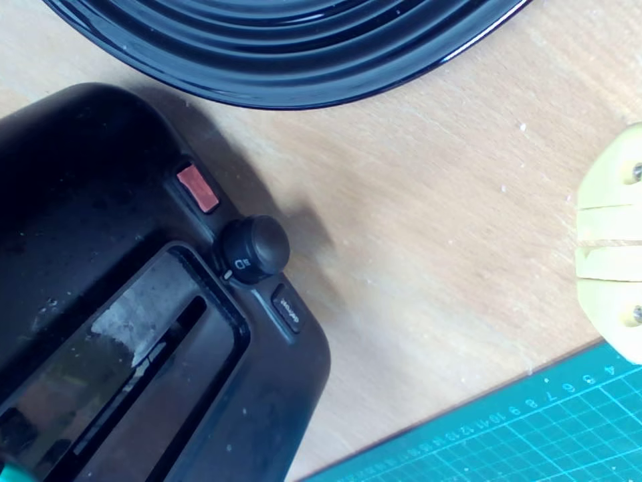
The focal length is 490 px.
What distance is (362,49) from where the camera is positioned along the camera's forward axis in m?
0.238

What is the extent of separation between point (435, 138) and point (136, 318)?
0.580 feet

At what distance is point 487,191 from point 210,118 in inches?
6.83

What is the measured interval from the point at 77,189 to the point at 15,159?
0.089ft

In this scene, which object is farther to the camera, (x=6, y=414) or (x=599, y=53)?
(x=599, y=53)

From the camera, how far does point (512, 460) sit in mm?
379

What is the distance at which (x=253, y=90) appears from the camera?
0.867ft

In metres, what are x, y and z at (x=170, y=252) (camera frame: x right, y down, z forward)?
(-0.076, 0.006, 0.247)

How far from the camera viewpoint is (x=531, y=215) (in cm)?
27.3

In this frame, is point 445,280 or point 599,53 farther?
point 445,280

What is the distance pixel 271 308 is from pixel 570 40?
19.9 centimetres

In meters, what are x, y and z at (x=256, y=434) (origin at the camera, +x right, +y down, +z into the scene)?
(-0.034, 0.102, 0.259)

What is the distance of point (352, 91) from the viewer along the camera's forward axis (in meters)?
0.249

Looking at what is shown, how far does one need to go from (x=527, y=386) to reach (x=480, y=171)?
0.522 feet

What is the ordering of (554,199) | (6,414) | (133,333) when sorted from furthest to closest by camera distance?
1. (554,199)
2. (133,333)
3. (6,414)

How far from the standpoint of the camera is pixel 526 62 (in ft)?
0.768

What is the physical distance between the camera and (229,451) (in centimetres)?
24.1

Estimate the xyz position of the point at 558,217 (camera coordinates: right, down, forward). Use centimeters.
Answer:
(12.5, -1.2, 26.8)

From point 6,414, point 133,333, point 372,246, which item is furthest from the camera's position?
point 372,246

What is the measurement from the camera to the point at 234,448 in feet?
0.802

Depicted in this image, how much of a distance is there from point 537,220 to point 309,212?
134 mm

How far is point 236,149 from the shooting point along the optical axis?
320 mm

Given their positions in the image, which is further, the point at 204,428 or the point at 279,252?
the point at 279,252
